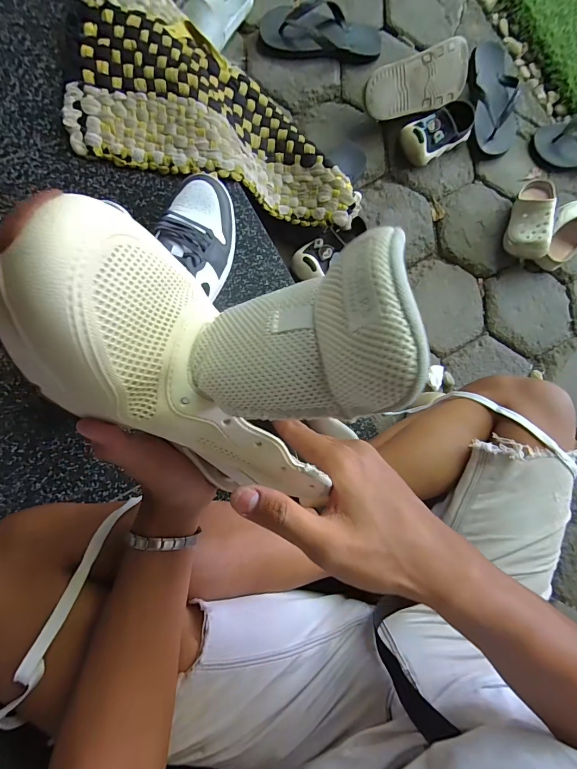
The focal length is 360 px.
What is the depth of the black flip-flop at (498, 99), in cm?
80.2
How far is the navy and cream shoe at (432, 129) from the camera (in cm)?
76.3
